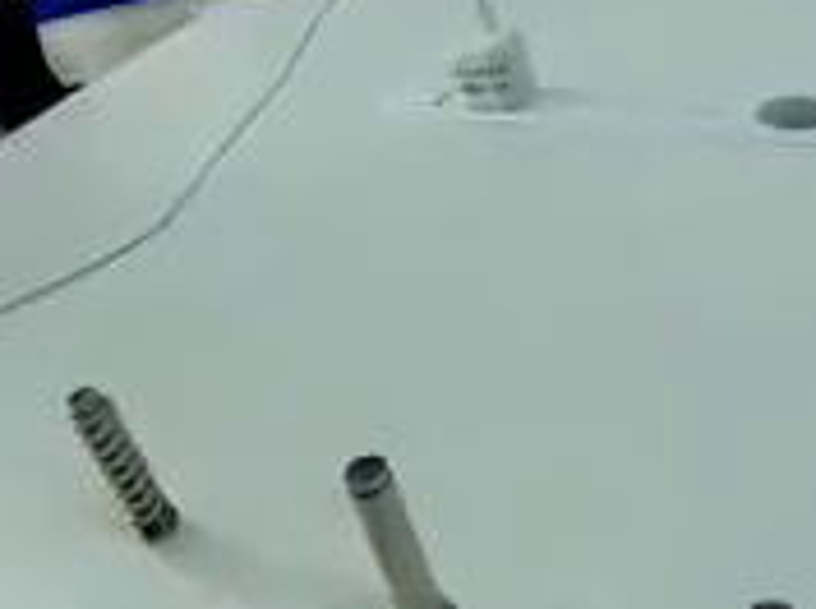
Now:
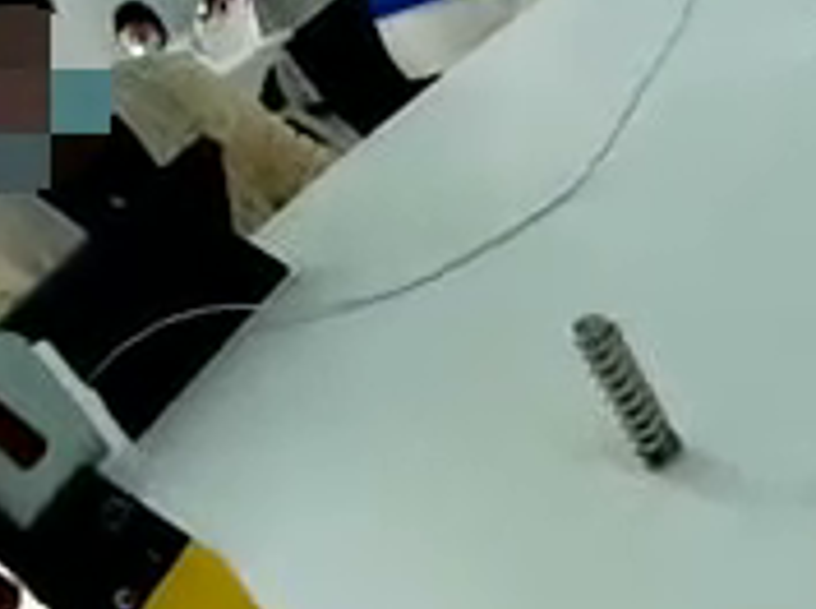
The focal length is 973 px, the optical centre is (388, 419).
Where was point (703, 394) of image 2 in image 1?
[210, 463]
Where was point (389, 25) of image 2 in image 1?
[51, 30]
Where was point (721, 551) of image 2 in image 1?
out of view
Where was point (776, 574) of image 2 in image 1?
out of view
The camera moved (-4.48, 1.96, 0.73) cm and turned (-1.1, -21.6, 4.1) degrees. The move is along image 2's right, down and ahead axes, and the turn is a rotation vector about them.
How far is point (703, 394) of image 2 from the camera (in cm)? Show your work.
Match in image 1: (210, 463)
Lens distortion: too large to triangulate
Estimated depth ≈ 33.5 cm
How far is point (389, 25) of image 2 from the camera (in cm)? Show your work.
Match in image 1: (51, 30)
Lens distortion: too large to triangulate
Estimated depth ≈ 391.3 cm
